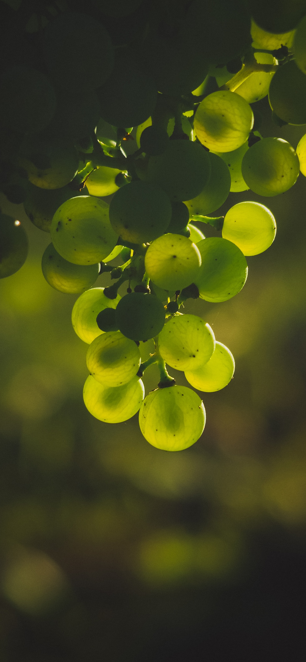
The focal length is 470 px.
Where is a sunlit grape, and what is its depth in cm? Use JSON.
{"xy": [172, 418], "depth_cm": 11.3}
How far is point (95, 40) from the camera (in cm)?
8.5
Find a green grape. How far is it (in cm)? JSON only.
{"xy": [77, 52], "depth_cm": 8.5}
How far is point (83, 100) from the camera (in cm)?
9.1
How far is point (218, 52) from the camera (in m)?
0.09
